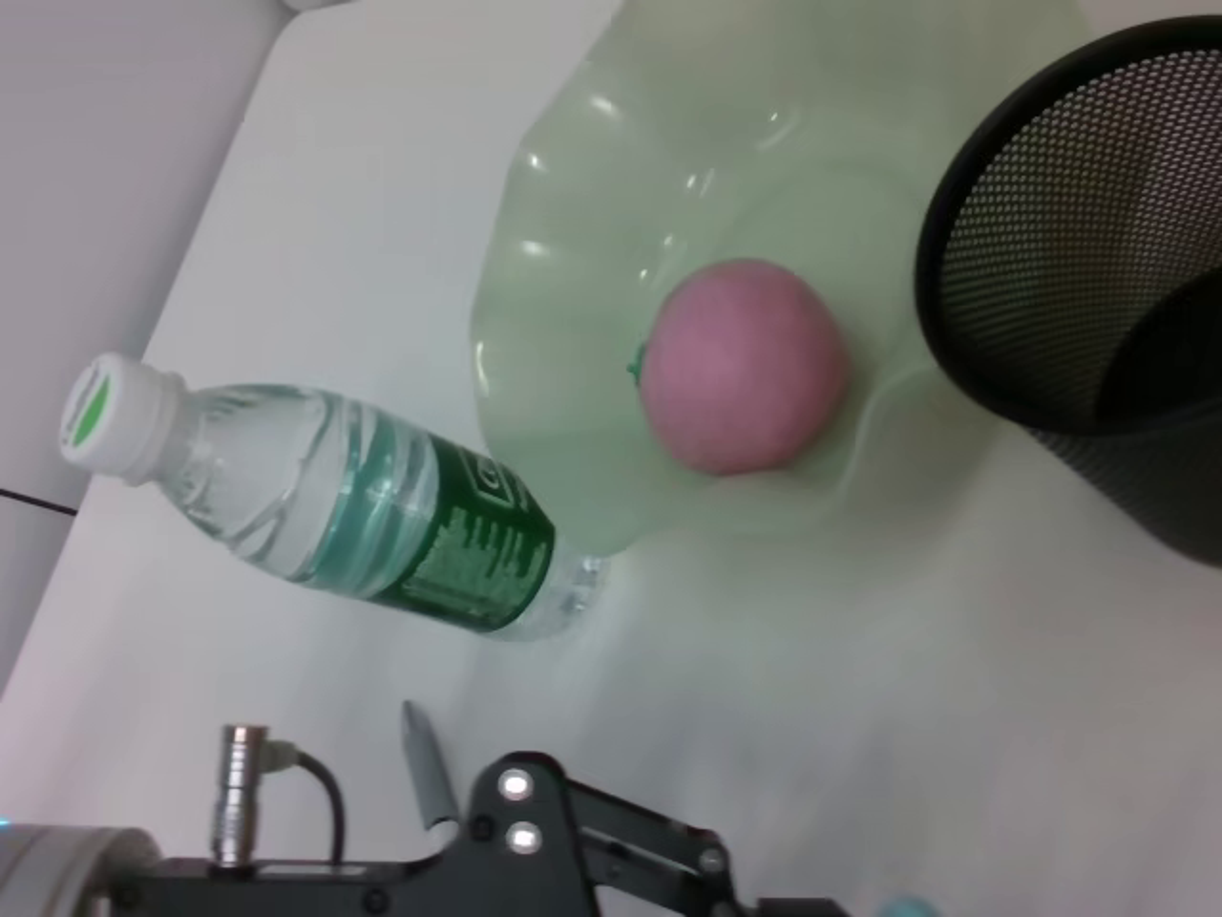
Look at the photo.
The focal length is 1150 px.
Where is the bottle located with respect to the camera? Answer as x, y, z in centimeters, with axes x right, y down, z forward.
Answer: [-8.5, 1.0, 33.8]
